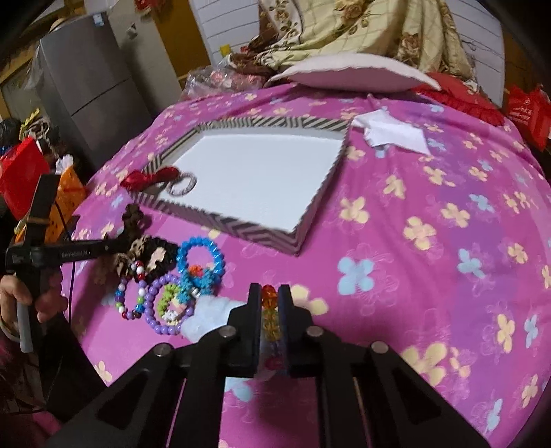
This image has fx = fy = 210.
Query: Verify: the spot at pixel 112,126 has smaller depth from the camera than the pink flowered sheet seen at 430,214.
Result: no
Query: Verify: the spot at pixel 261,58 has smaller depth from the camera than the spot at pixel 360,201.
Result: no
Query: Verify: the spot at pixel 180,341 has smaller depth from the camera than the spot at pixel 165,247.
Result: yes
Query: Compute the norm of the vector from the spot at pixel 261,58 to the spot at pixel 360,201. A rough figure will do.
Result: 91 cm
Query: How far is the spot at pixel 112,126 from the pink flowered sheet seen at 430,214? A rough figure will do.
Result: 157 cm
Query: What distance is there between the spot at pixel 237,174 and the spot at pixel 180,341? A rough figure will do.
Result: 23 cm
